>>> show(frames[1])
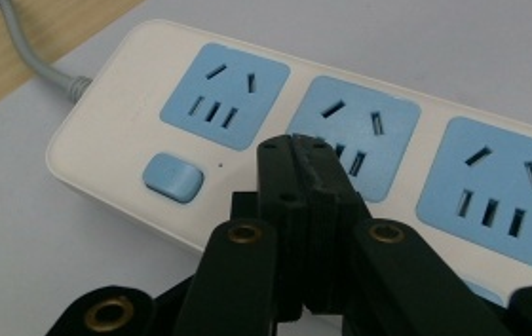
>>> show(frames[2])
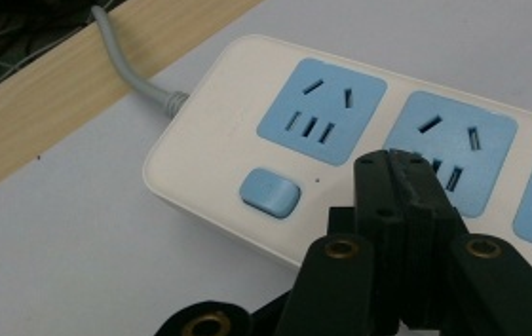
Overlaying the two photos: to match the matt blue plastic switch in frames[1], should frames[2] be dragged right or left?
left
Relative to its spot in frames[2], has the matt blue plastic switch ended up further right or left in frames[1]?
left
